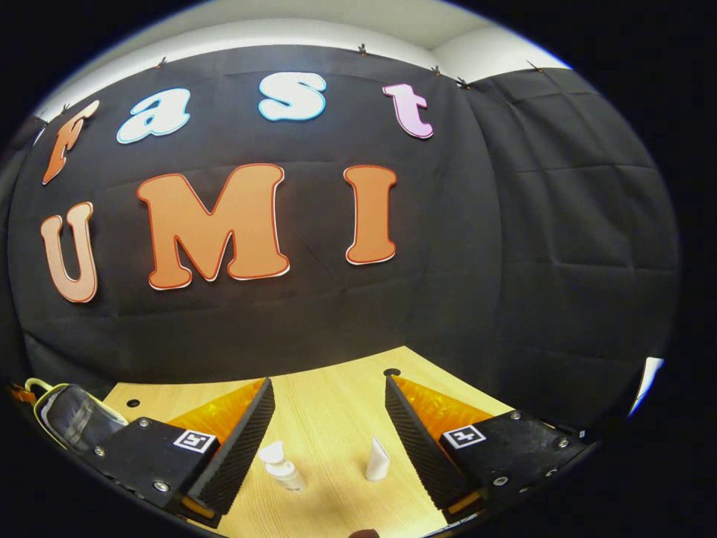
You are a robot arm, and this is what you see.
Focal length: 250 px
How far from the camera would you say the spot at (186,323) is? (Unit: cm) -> ~48.1 cm.
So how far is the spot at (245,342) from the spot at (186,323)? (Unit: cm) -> ~17.4 cm.
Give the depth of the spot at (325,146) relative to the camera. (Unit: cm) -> ~54.3 cm.
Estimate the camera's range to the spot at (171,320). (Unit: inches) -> ~18.1 in.
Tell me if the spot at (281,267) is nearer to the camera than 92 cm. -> Yes.
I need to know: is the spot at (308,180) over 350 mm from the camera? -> Yes.
